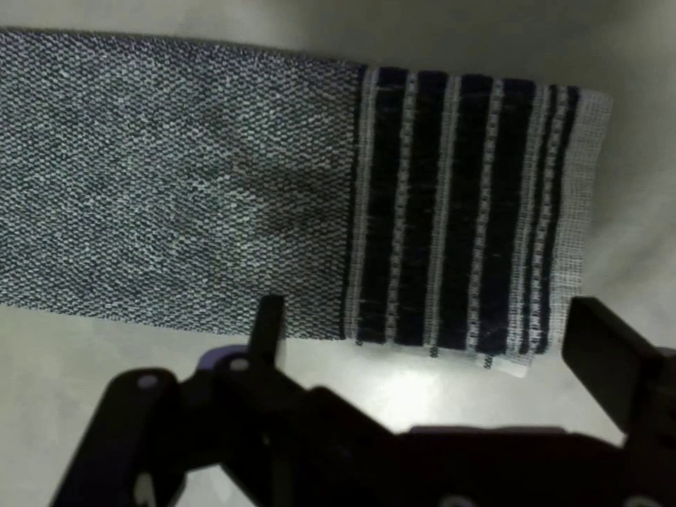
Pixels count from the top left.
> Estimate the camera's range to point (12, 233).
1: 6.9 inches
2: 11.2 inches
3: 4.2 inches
2
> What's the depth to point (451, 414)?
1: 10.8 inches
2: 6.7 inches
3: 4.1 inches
1
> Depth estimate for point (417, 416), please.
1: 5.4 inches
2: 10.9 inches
2
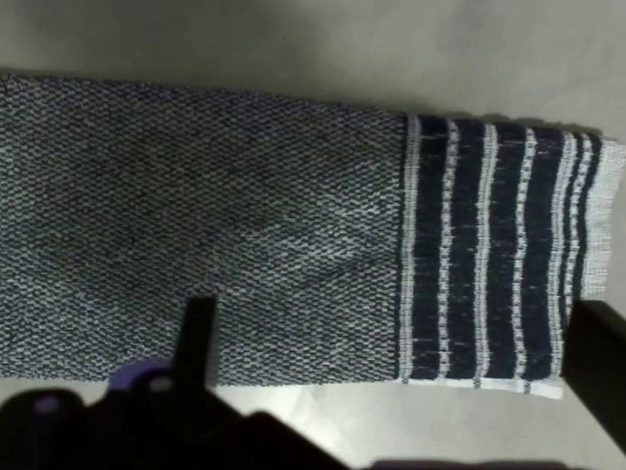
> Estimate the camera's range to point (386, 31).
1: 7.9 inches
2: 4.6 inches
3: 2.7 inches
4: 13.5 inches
4
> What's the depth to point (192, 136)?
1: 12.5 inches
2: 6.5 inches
1
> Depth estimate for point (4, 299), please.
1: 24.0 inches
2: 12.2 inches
2
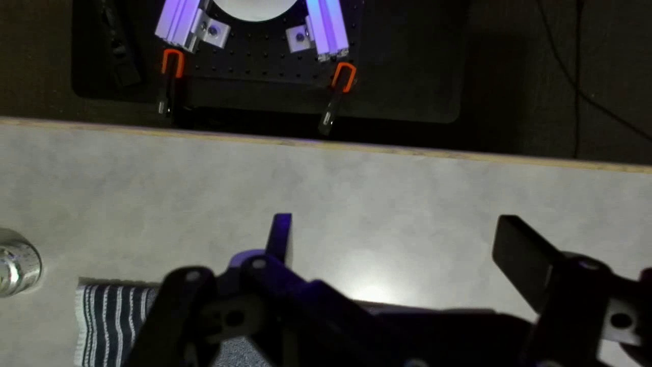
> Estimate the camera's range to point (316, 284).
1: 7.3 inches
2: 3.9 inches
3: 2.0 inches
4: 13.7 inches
2
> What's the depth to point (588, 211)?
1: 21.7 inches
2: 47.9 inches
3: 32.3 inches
1
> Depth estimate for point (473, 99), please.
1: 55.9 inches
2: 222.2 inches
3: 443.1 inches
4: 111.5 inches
1
